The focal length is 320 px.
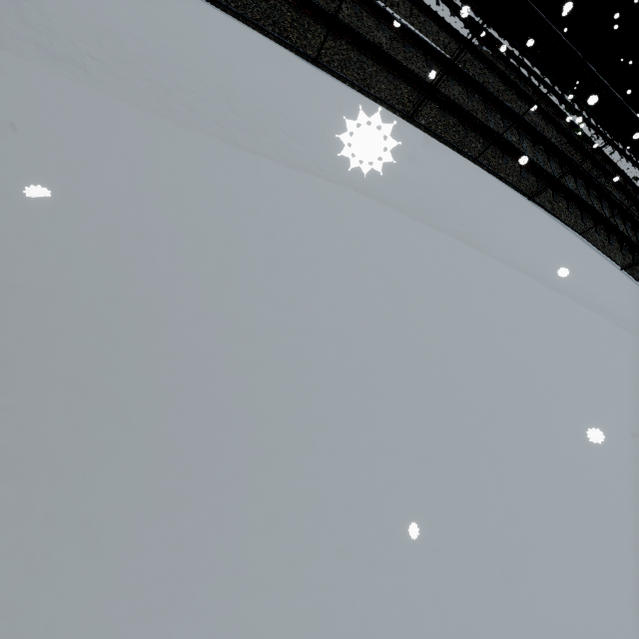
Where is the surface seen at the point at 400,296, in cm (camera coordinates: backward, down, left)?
(-361, -27, -92)

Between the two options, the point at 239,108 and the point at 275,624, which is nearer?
the point at 275,624

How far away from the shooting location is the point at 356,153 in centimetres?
95

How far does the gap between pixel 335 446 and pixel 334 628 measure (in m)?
1.06

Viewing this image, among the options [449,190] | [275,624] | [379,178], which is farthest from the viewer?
[449,190]

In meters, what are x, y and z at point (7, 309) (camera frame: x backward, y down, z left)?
(-1.86, -0.06, 1.81)

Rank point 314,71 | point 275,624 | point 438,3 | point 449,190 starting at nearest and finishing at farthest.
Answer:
1. point 275,624
2. point 314,71
3. point 449,190
4. point 438,3

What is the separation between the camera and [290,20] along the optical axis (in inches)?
202

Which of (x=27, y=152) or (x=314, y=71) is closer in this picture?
(x=27, y=152)

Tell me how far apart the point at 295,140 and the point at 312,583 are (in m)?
4.51

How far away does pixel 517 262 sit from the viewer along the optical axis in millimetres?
5953

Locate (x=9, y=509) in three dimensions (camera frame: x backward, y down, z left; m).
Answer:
(-1.55, 0.92, 1.51)

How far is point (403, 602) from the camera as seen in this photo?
7.41 feet

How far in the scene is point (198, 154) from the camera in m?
3.04

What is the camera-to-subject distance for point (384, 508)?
246cm

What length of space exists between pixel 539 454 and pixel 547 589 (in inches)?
49.1

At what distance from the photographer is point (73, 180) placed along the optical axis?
7.74 feet

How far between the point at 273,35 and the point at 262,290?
179 inches

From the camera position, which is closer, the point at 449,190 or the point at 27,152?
the point at 27,152

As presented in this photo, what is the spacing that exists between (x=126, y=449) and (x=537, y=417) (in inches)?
169

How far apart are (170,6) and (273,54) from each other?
1381 millimetres

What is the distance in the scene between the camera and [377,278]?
3543 mm

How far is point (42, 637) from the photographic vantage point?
4.74 feet
